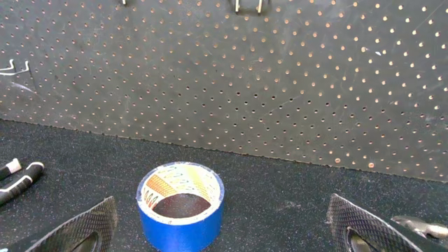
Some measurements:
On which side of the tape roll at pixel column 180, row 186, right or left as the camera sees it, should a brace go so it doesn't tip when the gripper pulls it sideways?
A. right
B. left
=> A. right
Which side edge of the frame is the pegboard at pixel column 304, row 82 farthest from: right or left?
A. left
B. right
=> A. left
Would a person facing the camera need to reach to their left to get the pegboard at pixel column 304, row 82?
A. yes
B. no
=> A. yes
